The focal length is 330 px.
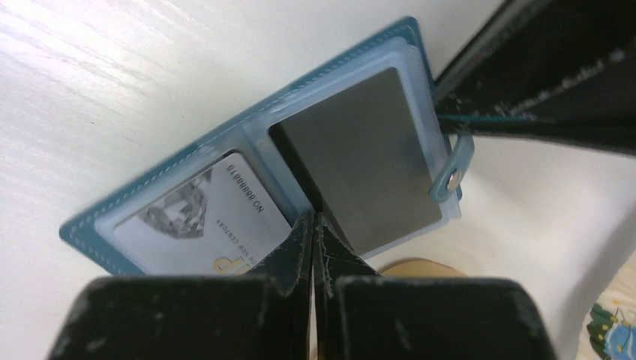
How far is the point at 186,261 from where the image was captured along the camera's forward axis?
0.447 ft

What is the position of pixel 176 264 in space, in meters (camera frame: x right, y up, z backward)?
(-0.059, -0.035, -0.136)

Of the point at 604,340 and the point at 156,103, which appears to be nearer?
the point at 156,103

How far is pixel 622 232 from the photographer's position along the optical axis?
262 mm

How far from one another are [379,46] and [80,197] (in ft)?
0.423

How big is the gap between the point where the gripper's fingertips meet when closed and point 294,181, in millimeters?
21

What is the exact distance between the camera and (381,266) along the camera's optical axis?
0.626 ft

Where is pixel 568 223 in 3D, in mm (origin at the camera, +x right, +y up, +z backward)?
(187, -31, -238)

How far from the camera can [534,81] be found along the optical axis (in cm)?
9.5

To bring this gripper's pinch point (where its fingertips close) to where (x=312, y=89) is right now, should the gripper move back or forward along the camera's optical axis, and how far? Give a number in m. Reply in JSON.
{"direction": "back", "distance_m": 0.022}

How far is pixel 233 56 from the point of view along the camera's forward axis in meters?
0.117

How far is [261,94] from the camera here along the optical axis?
12.6 cm

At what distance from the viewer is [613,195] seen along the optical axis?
242mm

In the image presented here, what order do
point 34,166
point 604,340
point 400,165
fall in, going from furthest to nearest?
point 604,340 → point 400,165 → point 34,166

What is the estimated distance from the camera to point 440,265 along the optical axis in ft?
0.683

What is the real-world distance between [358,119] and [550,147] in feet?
0.458

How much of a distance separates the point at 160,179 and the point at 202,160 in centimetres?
1.8

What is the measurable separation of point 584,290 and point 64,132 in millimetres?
384

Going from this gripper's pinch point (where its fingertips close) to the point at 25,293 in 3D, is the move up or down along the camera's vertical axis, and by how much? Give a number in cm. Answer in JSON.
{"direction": "down", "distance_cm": 2.8}

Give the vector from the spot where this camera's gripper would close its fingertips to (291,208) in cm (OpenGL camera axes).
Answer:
(-0.9, 0.4, 0.5)

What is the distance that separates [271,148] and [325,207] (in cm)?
3.8

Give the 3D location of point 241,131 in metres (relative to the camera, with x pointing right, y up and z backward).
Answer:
(-0.029, 0.019, -0.127)

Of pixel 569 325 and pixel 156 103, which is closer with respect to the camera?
pixel 156 103

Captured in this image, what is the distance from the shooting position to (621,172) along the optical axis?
232 mm

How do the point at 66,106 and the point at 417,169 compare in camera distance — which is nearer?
the point at 66,106

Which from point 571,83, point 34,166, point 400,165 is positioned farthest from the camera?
point 400,165

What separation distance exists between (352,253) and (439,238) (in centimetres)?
12.3
